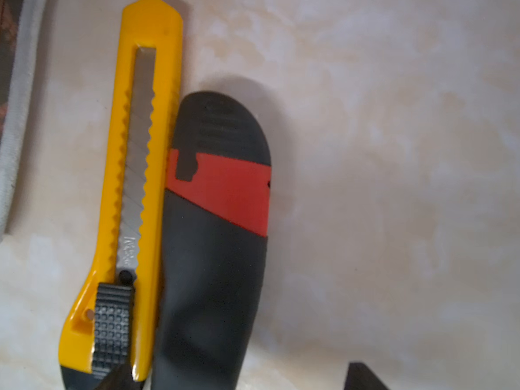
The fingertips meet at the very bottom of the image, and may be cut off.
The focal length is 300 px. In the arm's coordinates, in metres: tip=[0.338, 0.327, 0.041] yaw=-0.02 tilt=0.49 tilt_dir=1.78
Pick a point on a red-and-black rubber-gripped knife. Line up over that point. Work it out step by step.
Red-and-black rubber-gripped knife: at (209, 261)
Where the gripper would land: (245, 365)
Error right in the image: about -0.012 m
Error up in the image: about 0.037 m
Image right, in the arm's axes = (cos(yaw), sin(yaw)) = (cos(-0.02), sin(-0.02)) = (1.000, -0.020)
Image up, in the arm's axes = (-sin(yaw), cos(yaw)) = (0.020, 1.000)
Move = error right * image right + error up * image up = -0.012 * (1.000, -0.020) + 0.037 * (0.020, 1.000) = (-0.011, 0.037) m
Goal = tip + move = (0.338, 0.327) + (-0.011, 0.037) = (0.327, 0.364) m
Distance to move = sqrt((-0.011)^2 + 0.037^2) = 0.039 m
Lined up before moving (within 0.02 m)? 0.039 >= 0.02, so no
